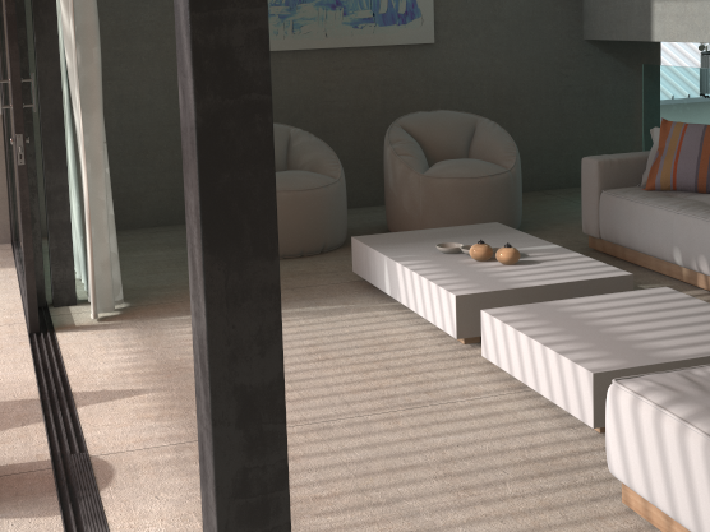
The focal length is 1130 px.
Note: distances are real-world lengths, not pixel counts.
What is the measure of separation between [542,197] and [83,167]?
170 inches

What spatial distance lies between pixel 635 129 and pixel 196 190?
8.06 m

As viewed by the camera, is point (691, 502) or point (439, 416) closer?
point (691, 502)

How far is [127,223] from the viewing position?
26.6ft

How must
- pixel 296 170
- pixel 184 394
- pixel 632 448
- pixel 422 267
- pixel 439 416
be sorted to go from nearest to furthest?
1. pixel 632 448
2. pixel 439 416
3. pixel 184 394
4. pixel 422 267
5. pixel 296 170

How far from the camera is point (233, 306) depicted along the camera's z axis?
1.75 m

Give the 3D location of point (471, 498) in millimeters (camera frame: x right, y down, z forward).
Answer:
(362, 717, 3613)

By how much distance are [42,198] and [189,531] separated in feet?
16.1

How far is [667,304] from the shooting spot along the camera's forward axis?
4785mm

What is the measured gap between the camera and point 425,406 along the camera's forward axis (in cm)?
441

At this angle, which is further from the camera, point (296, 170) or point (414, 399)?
point (296, 170)

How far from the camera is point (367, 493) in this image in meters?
3.67

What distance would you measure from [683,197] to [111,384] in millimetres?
3463

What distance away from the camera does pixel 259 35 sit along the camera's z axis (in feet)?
5.51

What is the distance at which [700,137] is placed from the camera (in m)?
6.49

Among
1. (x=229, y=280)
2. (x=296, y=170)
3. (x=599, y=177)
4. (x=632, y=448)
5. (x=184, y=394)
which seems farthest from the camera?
(x=296, y=170)

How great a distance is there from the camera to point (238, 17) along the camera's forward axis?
1.66 m

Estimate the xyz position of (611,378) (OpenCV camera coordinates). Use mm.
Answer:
(884, 383, 3987)

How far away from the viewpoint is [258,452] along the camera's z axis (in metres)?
1.82

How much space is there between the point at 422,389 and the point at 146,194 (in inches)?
160

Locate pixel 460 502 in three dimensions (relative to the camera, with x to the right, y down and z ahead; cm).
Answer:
(32, 72, 359)

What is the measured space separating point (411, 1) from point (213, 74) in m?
6.99

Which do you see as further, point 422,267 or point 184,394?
point 422,267
